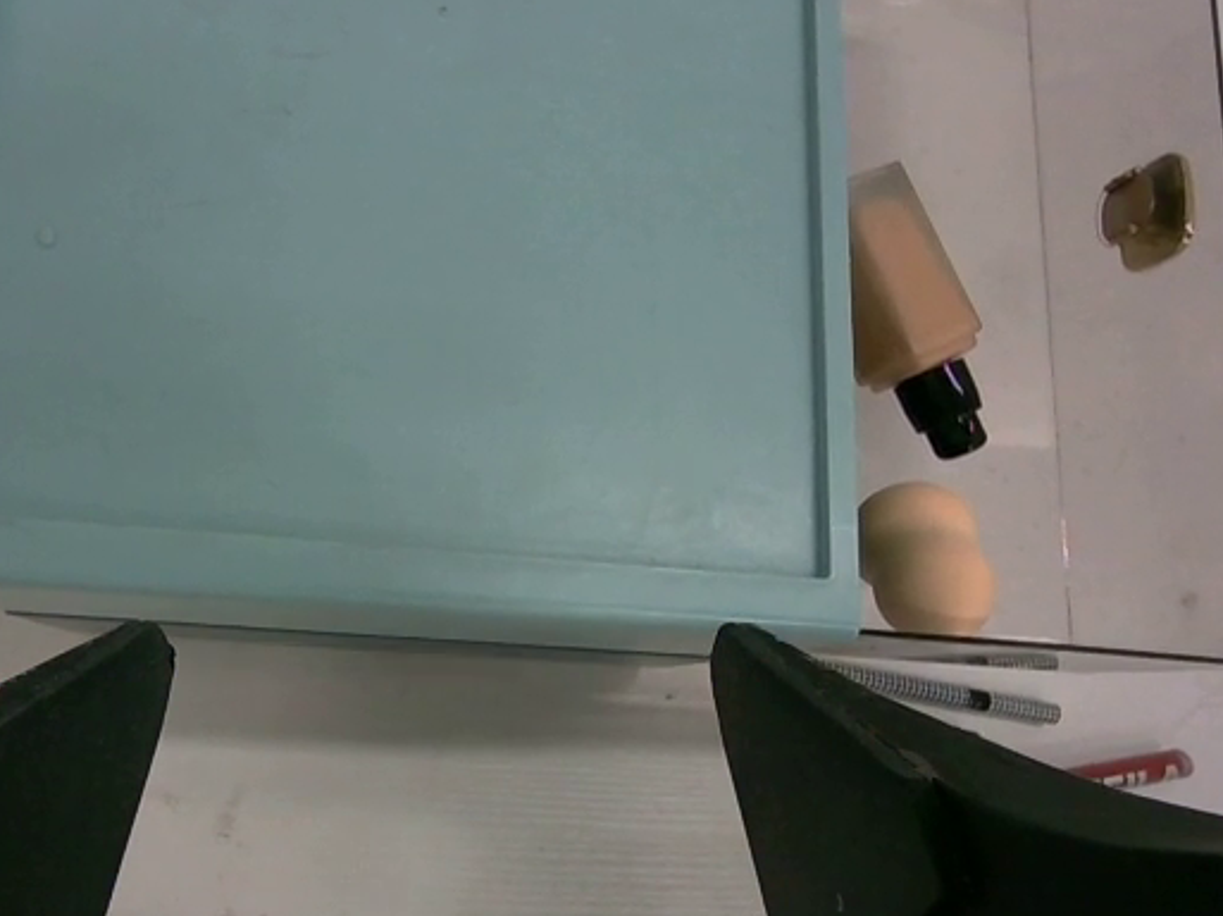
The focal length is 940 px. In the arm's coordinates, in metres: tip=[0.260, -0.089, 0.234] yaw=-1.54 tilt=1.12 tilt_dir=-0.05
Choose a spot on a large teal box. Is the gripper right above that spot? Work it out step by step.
Large teal box: pixel (396, 296)
Spot straight below the gripper: (387, 713)
Error right in the picture ≈ -0.007 m
Error up in the picture ≈ 0.095 m
Picture right, in the arm's axes = (cos(yaw), sin(yaw)) = (cos(-1.54), sin(-1.54)) = (0.031, -1.000)
Picture up, in the arm's axes = (-sin(yaw), cos(yaw)) = (1.000, 0.031)
Move = error right × picture right + error up × picture up = -0.007 × (0.031, -1.000) + 0.095 × (1.000, 0.031) = (0.095, 0.010) m
Target = tip + move = (0.260, -0.089) + (0.095, 0.010) = (0.355, -0.079) m
Length of the move = √(0.095² + 0.010²) = 0.096 m
Lined up (within 0.02 m)? 0.096 ≥ 0.02, so no
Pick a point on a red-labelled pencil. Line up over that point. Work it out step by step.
Red-labelled pencil: pixel (1164, 766)
Spot straight below the gripper: (387, 713)
Error right in the picture ≈ 0.341 m
Error up in the picture ≈ -0.025 m
Picture right, in the arm's axes = (cos(yaw), sin(yaw)) = (cos(-1.54), sin(-1.54)) = (0.031, -1.000)
Picture up, in the arm's axes = (-sin(yaw), cos(yaw)) = (1.000, 0.031)
Move = error right × picture right + error up × picture up = 0.341 × (0.031, -1.000) + (-0.025) × (1.000, 0.031) = (-0.014, -0.342) m
Target = tip + move = (0.260, -0.089) + (-0.014, -0.342) = (0.246, -0.431) m
Length of the move = √((-0.014)² + (-0.342)²) = 0.342 m
Lined up before moving (within 0.02 m)? 0.342 ≥ 0.02, so no
